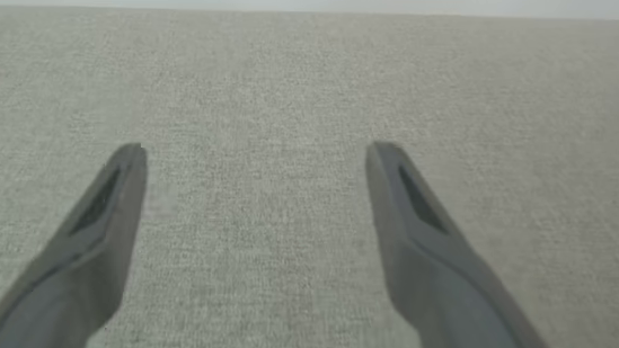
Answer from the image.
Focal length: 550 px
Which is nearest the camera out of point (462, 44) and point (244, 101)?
point (244, 101)
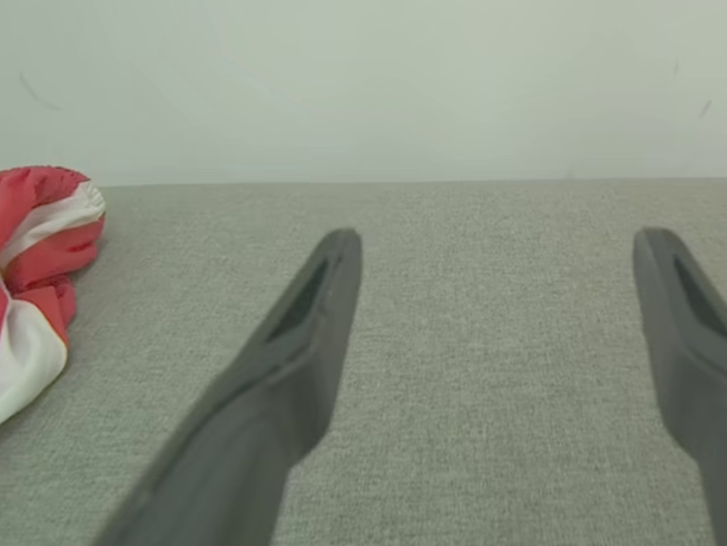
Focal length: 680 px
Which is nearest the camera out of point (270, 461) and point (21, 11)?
point (270, 461)
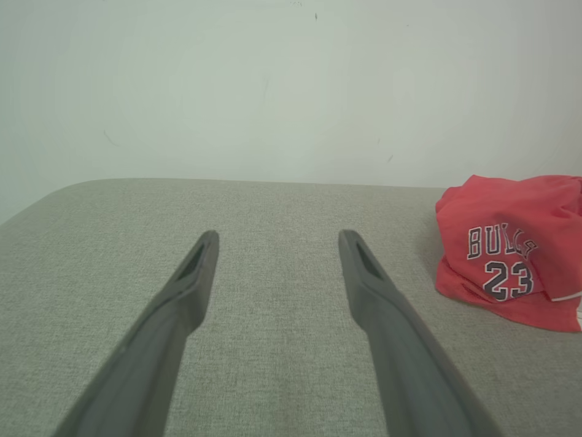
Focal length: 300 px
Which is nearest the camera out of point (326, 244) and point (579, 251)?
point (579, 251)
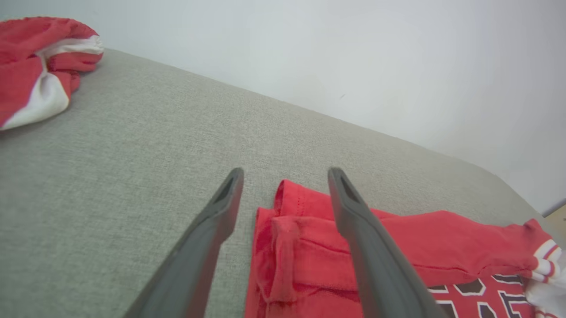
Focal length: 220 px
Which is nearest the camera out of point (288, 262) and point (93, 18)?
point (288, 262)
